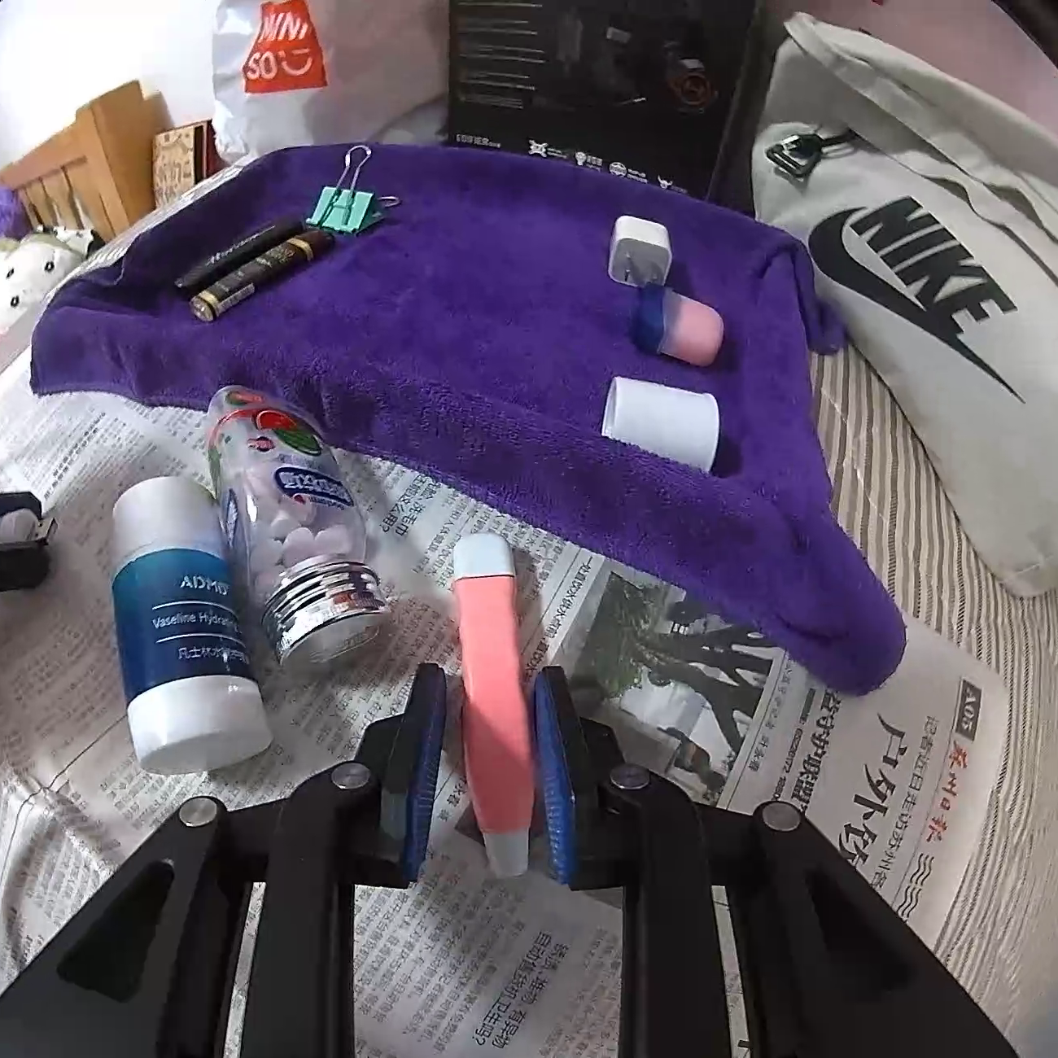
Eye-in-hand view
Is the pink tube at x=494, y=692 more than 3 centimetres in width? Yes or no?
no
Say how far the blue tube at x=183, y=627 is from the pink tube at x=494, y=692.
distance from the blue tube at x=183, y=627 to the pink tube at x=494, y=692 is roughly 7.4 centimetres
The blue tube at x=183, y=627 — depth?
The distance from the camera to the blue tube at x=183, y=627 is 9.6 centimetres.
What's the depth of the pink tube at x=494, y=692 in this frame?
The z-distance from the camera to the pink tube at x=494, y=692 is 11.5 centimetres.
